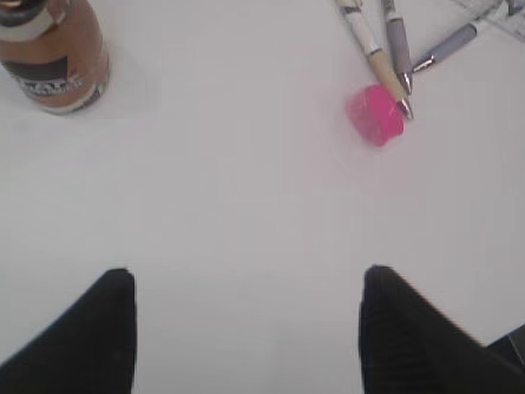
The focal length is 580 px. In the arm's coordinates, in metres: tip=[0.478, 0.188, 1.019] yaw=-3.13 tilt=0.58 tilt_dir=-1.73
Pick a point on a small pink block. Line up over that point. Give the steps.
Small pink block: at (374, 113)
Where the gripper would land: (199, 285)
Offset right in the picture ≈ 0.107 m
Offset up in the picture ≈ 0.107 m
Picture right, in the arm's axes = (cos(yaw), sin(yaw)) = (cos(-3.13), sin(-3.13)) = (-1.000, -0.012)
Picture up, in the arm's axes = (-sin(yaw), cos(yaw)) = (0.012, -1.000)
Move = offset right × picture right + offset up × picture up = 0.107 × (-1.000, -0.012) + 0.107 × (0.012, -1.000) = (-0.106, -0.108) m
New position = tip + move = (0.478, 0.188) + (-0.106, -0.108) = (0.372, 0.080) m
Length of the move = √((-0.106)² + (-0.108)²) = 0.151 m
Lined up before the move (within 0.02 m)? 0.151 ≥ 0.02, so no
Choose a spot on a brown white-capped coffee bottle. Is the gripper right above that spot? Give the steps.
Brown white-capped coffee bottle: at (41, 23)
Where the gripper would land: (199, 285)
Offset right in the picture ≈ -0.080 m
Offset up in the picture ≈ 0.121 m
Picture right, in the arm's axes = (cos(yaw), sin(yaw)) = (cos(-3.13), sin(-3.13)) = (-1.000, -0.012)
Picture up, in the arm's axes = (-sin(yaw), cos(yaw)) = (0.012, -1.000)
Move = offset right × picture right + offset up × picture up = -0.080 × (-1.000, -0.012) + 0.121 × (0.012, -1.000) = (0.081, -0.120) m
New position = tip + move = (0.478, 0.188) + (0.081, -0.120) = (0.559, 0.068) m
Length of the move = √(0.081² + (-0.120)²) = 0.145 m
Lined up (within 0.02 m)? 0.145 ≥ 0.02, so no
